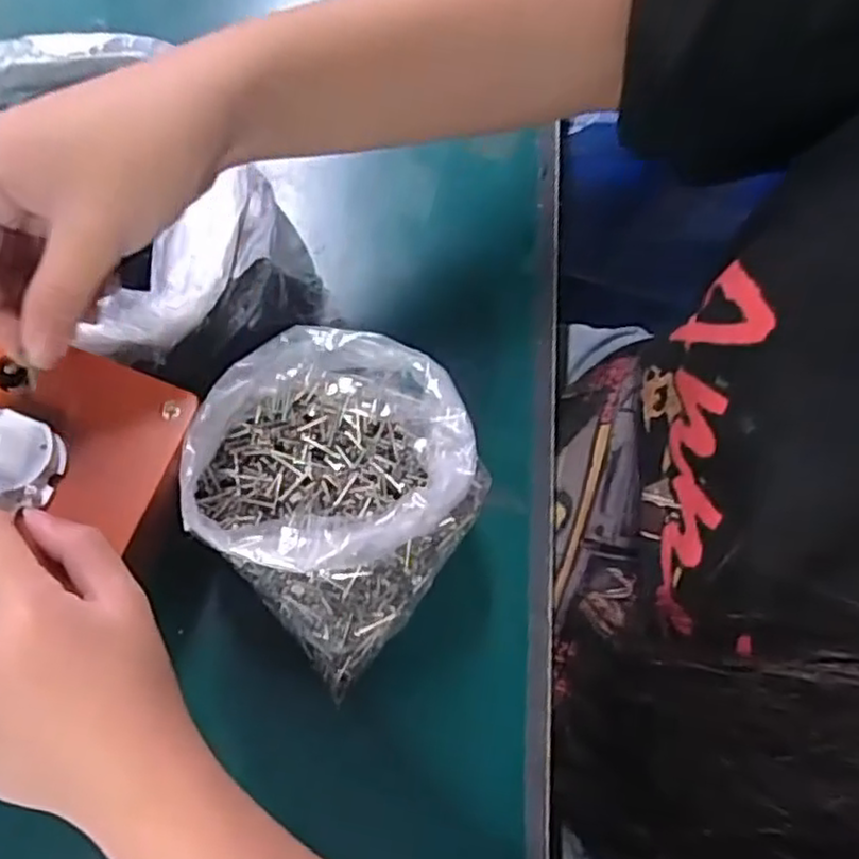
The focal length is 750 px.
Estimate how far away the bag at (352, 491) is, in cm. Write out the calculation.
Edges: (224, 372), (424, 598)
Physical size ≈ 13.0 cm
Size in the image = √((424 − 224)² + (598 − 372)²) = 302 px
Distance from the camera = focal length × physical size / size in the image = 750 × 13.0 / 302 = 32.3 cm
